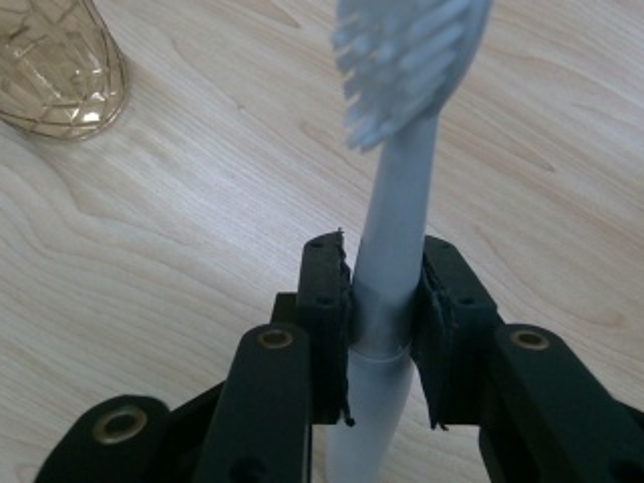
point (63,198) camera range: 23.7 centimeters.
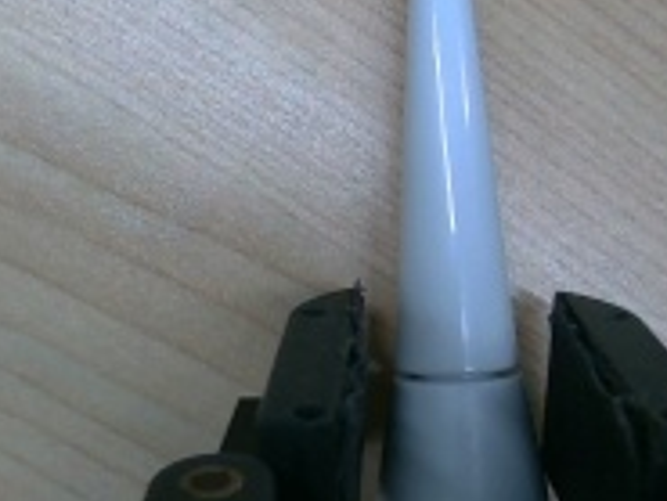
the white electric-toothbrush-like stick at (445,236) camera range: 8.6 centimeters.
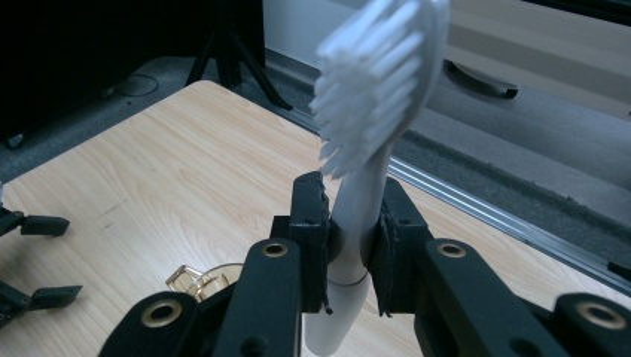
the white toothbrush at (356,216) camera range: 8.3 centimeters.
